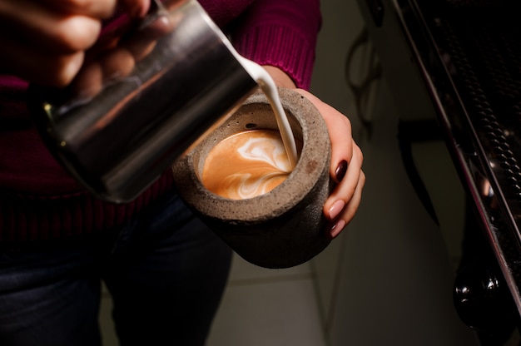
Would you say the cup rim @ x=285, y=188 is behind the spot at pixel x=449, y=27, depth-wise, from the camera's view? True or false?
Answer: False.
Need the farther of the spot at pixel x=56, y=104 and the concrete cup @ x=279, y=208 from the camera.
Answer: The concrete cup @ x=279, y=208.
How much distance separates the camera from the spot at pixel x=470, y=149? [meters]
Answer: Around 0.535 m.
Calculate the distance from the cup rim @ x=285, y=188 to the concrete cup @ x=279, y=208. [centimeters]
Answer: Around 1.4 cm.
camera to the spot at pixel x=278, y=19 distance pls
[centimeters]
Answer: Around 62.2 cm.
